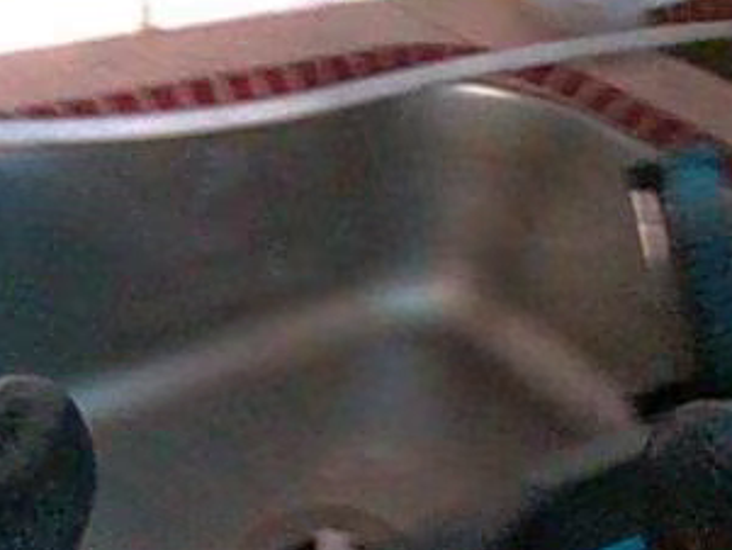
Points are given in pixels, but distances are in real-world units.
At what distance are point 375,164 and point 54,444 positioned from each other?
1.423 feet

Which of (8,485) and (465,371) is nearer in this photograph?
(8,485)

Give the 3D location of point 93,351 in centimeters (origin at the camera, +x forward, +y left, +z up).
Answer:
(45.9, 12.9, -3.6)

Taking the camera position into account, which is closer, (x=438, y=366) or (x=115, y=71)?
(x=115, y=71)

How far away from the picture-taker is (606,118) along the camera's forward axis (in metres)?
0.505

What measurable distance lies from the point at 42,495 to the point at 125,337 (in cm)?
39.2

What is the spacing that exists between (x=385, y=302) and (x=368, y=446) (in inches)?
3.86

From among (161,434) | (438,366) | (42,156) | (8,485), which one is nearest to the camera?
(8,485)

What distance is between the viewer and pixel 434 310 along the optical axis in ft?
1.856

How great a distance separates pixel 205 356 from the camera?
501 mm

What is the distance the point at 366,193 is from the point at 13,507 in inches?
17.73

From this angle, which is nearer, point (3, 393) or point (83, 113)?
point (3, 393)

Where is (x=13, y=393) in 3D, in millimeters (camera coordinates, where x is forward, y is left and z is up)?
(95, 35, -12)

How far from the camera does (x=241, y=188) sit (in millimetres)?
473

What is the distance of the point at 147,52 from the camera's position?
1.574ft

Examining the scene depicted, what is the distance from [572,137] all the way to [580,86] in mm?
28

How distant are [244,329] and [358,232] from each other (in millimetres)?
81

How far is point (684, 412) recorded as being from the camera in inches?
4.02

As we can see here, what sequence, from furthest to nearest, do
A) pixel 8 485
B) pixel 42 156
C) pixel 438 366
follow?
pixel 438 366 > pixel 42 156 > pixel 8 485

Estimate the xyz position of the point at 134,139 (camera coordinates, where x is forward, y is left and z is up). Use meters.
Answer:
(0.424, 0.099, 0.057)

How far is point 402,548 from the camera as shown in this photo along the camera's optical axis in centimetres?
13.6

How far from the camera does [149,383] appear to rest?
48.2 cm

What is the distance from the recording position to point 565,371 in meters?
0.535
